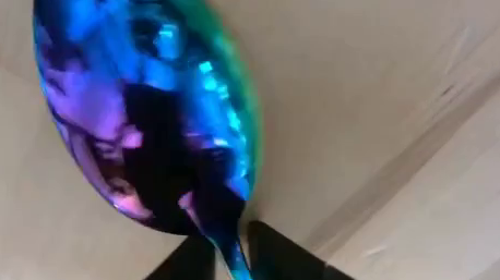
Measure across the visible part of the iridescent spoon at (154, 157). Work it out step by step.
Actual span: about 4.6 cm
Endpoints: (91, 183), (255, 116)
Span in the image = sqrt((255 - 91)^2 + (183 - 116)^2) = 177 px
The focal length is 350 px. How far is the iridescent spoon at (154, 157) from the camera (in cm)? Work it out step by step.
Distance from the camera = focal length * actual span / span in the image = 350 * 4.6 / 177 = 9.1 cm
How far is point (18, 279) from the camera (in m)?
0.115
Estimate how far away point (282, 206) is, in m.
0.097
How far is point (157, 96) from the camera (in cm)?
8.3
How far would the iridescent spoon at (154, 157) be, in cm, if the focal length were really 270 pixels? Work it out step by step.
Distance from the camera = focal length * actual span / span in the image = 270 * 4.6 / 177 = 7.0 cm
